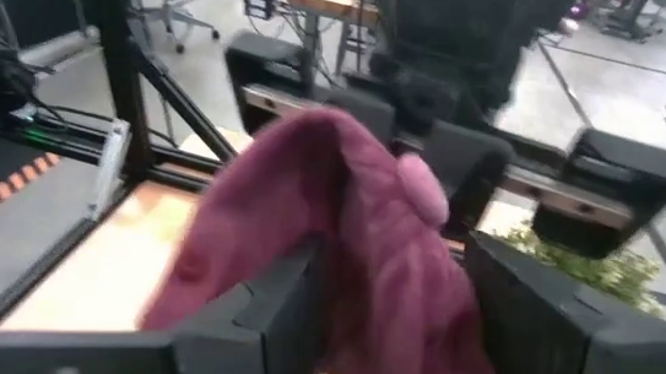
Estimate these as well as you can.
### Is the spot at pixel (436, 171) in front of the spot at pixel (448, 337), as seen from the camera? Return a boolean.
False

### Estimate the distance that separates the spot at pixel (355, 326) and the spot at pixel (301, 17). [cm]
192.5 centimetres

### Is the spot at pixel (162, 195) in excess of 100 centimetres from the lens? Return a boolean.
False

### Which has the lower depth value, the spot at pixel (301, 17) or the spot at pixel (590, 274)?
The spot at pixel (590, 274)

